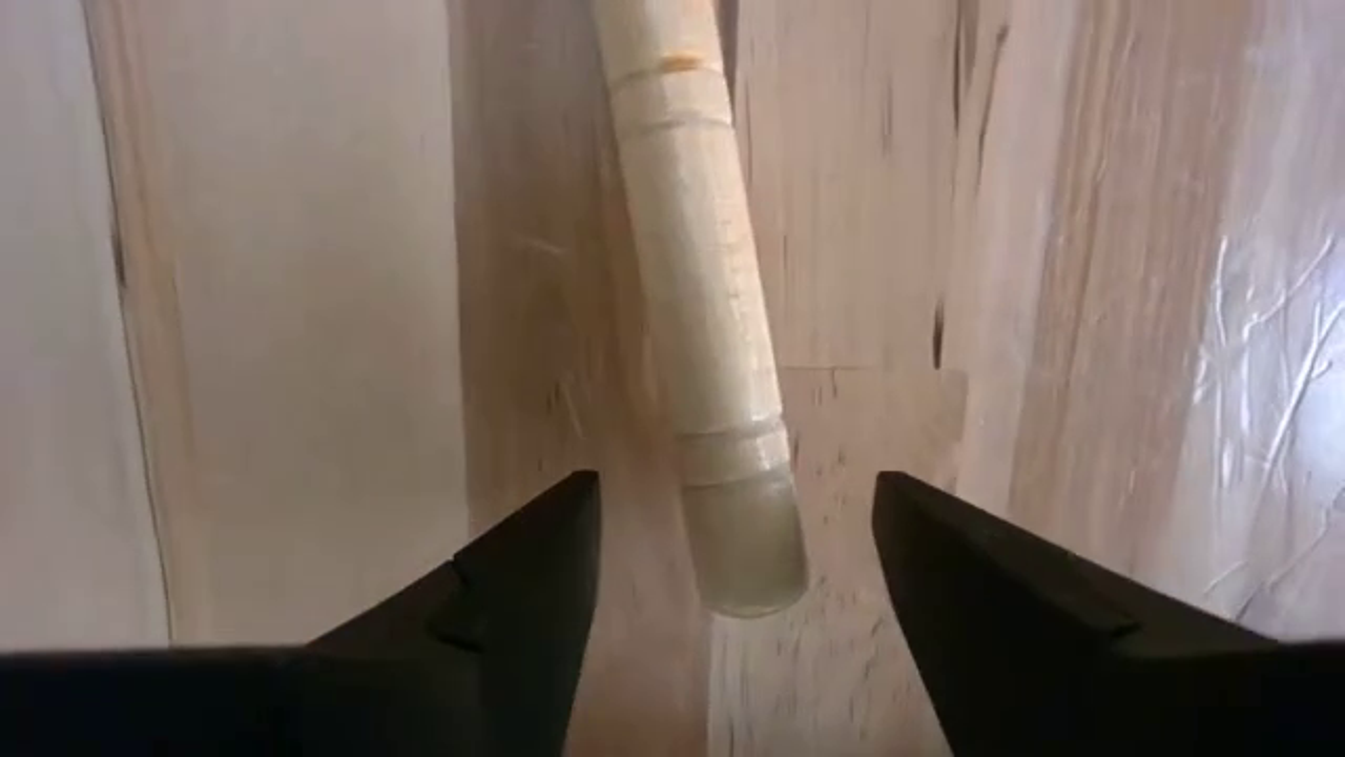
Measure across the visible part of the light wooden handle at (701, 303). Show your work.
Real size ≈ 1.6 cm
Edges: (648, 312), (762, 293)
Size in the image = sqrt((762 - 648)^2 + (312 - 293)^2) = 116 px
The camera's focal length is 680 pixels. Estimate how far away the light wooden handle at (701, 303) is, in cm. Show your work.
Depth = focal length * real size / size in the image = 680 * 1.6 / 116 = 9.4 cm
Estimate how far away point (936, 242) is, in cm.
11.4
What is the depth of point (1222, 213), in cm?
11.7
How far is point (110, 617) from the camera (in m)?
0.118
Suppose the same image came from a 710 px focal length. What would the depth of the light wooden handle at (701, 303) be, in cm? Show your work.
Depth = focal length * real size / size in the image = 710 * 1.6 / 116 = 9.8 cm
